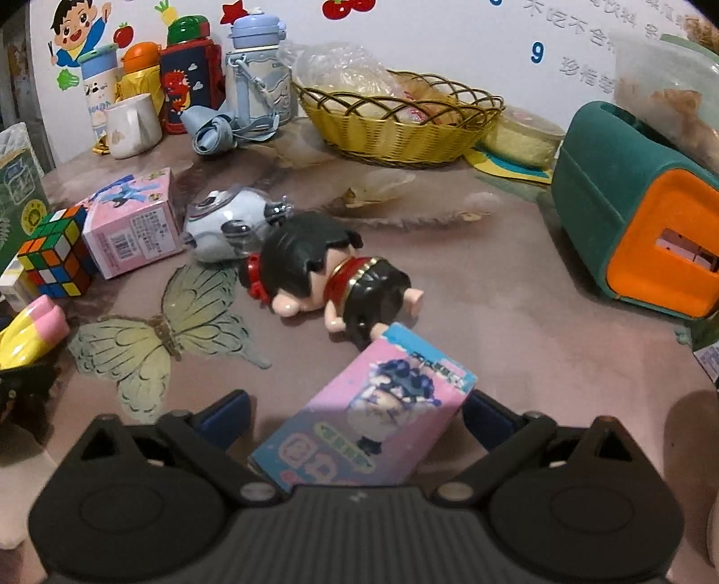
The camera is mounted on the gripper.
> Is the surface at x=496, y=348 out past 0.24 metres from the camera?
No
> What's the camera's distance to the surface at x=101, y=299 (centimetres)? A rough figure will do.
Approx. 18 centimetres
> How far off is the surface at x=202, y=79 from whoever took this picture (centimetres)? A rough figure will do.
Approx. 36 centimetres
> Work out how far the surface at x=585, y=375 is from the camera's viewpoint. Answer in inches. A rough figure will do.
Approx. 7 inches
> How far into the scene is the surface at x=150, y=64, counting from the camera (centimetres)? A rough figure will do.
Approx. 34 centimetres
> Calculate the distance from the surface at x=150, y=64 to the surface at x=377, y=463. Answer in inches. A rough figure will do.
Approx. 24 inches
